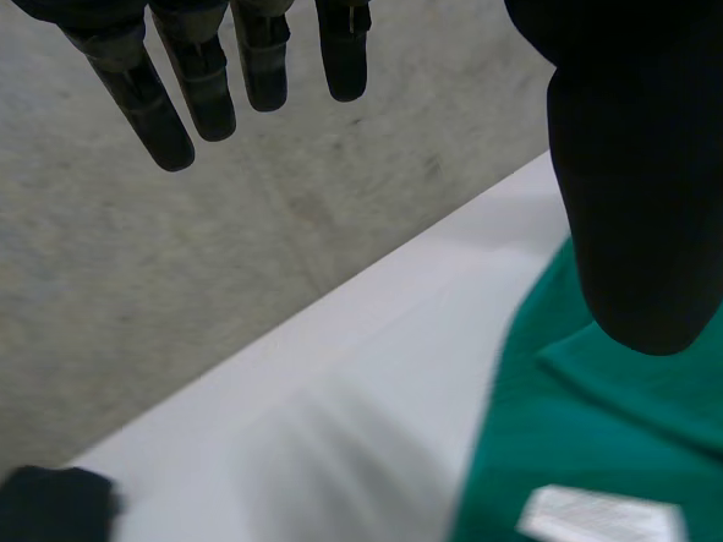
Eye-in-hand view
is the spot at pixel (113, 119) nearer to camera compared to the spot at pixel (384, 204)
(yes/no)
Yes
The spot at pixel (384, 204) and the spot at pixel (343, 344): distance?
0.220 meters
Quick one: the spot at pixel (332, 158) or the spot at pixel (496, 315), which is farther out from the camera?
The spot at pixel (332, 158)
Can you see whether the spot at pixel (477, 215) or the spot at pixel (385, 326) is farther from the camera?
The spot at pixel (477, 215)
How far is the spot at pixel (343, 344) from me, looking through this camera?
0.483 meters
